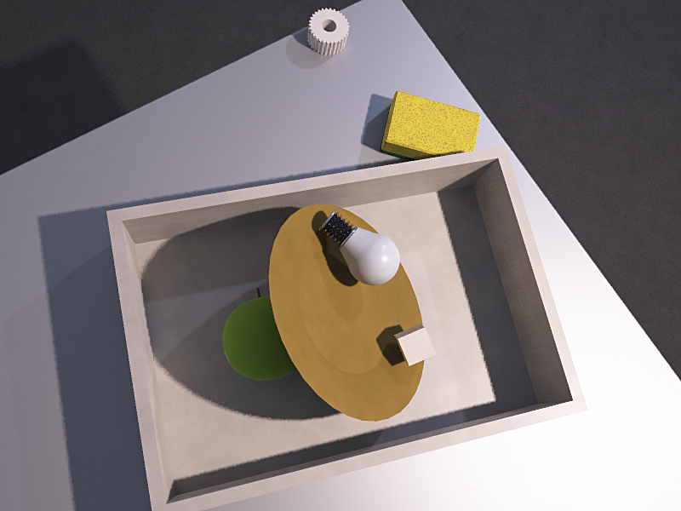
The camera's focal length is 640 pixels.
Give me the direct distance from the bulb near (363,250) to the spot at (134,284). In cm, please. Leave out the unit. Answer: 20.4
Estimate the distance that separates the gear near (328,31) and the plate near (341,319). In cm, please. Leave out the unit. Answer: 32.5
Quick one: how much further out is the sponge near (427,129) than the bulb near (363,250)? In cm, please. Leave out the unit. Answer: 11.5
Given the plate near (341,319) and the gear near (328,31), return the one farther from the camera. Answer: gear
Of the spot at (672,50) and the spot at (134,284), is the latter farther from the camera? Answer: nope
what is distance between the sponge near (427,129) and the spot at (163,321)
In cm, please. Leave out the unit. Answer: 33.3
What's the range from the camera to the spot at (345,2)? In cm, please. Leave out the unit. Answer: 177.8
